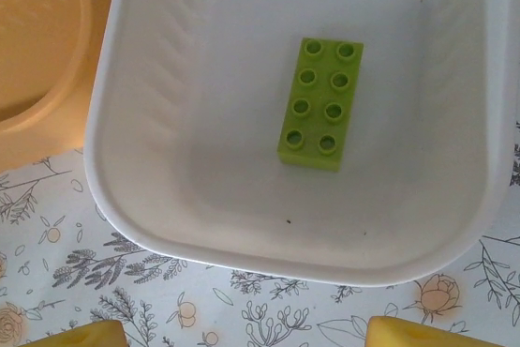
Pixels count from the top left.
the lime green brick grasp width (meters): 0.03
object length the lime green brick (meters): 0.07
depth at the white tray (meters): 0.21
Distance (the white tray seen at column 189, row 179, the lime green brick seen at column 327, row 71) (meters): 0.09
